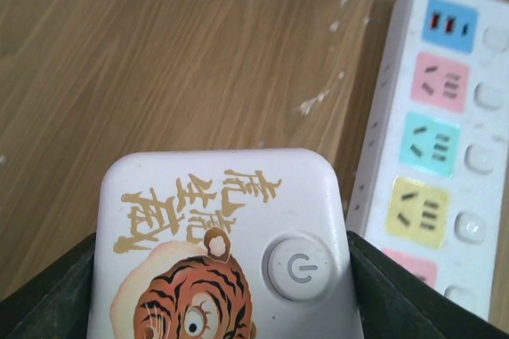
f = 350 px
(1) First claim: the socket is nearer the camera than the power button seen at (297, 265). Second claim: the power button seen at (297, 265) is nearer the camera than the socket. Which is false, the first claim or the second claim?
Solution: the first claim
(2) Considering only the socket and the power button seen at (297, 265), is the power button seen at (297, 265) in the background or the foreground?
Solution: the foreground
(3) On a mirror-reversed display of this view, which side of the socket would the power button seen at (297, 265) show up on, left or right?
Solution: right
(4) In photo terms, if a rope tied to the socket is pulled rightwards, does the socket move toward the centre or away from the centre?
Solution: away from the centre
